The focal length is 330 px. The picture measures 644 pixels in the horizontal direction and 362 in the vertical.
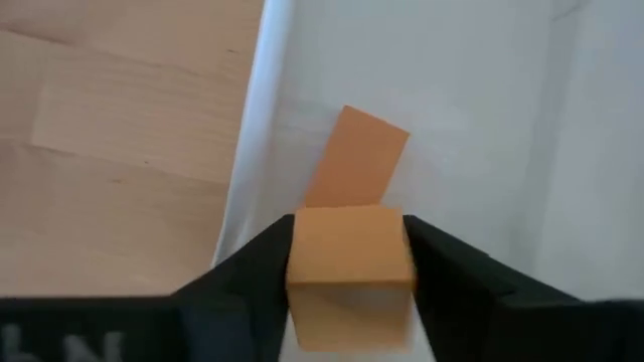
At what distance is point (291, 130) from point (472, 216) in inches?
3.89

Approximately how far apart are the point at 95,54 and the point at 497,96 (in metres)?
0.199

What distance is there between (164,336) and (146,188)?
0.140 meters

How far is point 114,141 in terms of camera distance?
0.156m

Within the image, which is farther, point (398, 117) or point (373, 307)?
point (398, 117)

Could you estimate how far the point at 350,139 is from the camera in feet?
0.450

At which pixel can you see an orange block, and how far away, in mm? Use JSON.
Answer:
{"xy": [351, 263], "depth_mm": 77}

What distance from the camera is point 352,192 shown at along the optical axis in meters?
0.138

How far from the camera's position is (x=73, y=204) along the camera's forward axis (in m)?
0.154

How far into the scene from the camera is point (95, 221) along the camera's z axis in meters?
0.154

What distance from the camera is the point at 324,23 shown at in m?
0.157

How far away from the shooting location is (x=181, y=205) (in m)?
0.158

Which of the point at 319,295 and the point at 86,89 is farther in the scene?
the point at 86,89

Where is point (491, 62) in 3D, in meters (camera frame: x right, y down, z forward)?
(0.086, -0.059, 0.162)

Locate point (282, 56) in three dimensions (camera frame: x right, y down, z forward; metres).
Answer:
(-0.018, -0.060, 0.157)

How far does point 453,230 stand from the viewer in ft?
0.522

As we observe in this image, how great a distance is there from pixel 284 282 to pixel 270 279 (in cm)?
1.1
